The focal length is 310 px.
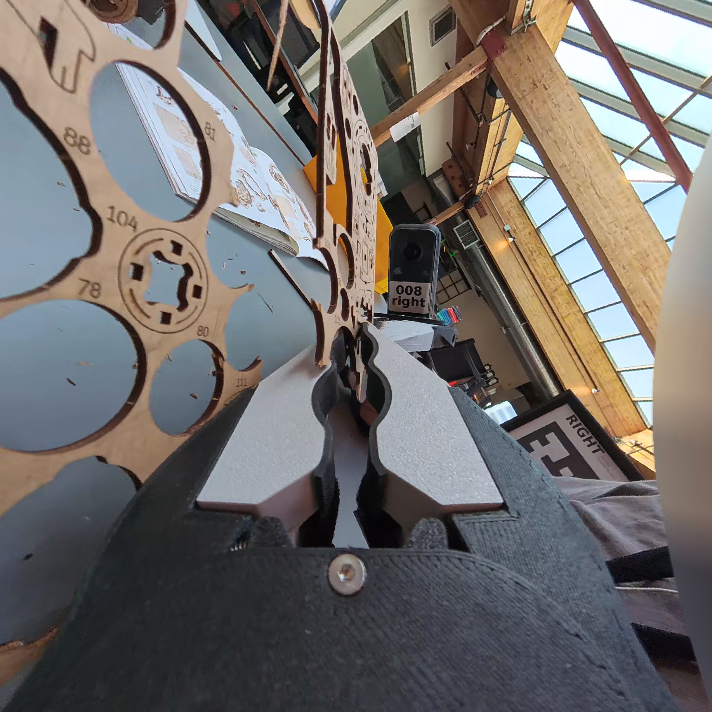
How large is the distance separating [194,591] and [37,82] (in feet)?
0.26

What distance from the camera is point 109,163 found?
151 mm

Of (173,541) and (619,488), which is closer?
(173,541)

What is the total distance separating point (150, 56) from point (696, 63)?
6229mm

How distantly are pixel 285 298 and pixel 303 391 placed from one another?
18.1cm

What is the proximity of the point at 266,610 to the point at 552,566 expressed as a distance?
1.89 inches

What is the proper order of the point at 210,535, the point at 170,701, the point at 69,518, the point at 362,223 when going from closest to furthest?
the point at 170,701 < the point at 210,535 < the point at 69,518 < the point at 362,223

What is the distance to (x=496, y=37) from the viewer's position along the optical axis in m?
3.86

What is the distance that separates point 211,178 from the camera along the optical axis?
0.08m

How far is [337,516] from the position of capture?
0.599ft

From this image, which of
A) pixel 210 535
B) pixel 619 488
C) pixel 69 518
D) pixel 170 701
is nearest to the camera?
pixel 170 701

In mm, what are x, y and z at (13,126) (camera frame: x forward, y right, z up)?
(115, -126, 84)

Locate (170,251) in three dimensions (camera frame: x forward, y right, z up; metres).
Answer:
(0.069, -0.041, 0.023)

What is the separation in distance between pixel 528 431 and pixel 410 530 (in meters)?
0.80

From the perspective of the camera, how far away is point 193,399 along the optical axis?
13.0 centimetres

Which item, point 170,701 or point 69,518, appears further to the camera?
point 69,518

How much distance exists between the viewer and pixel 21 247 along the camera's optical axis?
0.10 meters

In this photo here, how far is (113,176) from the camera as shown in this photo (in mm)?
150

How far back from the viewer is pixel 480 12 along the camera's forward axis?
3.85 m

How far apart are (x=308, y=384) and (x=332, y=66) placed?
11.2 centimetres

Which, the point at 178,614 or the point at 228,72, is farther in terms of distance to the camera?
the point at 228,72

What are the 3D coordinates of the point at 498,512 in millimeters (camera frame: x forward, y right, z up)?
(63, 29, -32)

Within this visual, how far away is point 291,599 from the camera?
47 mm
